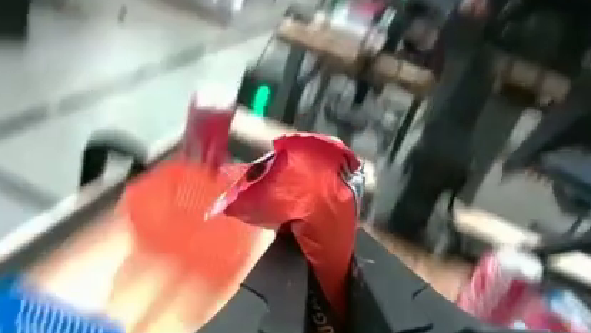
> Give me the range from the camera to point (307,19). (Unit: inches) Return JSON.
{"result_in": 75.6}
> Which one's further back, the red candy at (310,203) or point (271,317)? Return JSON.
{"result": "red candy at (310,203)"}
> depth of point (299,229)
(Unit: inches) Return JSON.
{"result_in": 3.6}
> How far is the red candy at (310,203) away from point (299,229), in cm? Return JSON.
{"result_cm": 0.6}
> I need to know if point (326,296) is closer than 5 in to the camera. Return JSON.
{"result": true}
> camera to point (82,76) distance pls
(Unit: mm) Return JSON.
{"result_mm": 2904}
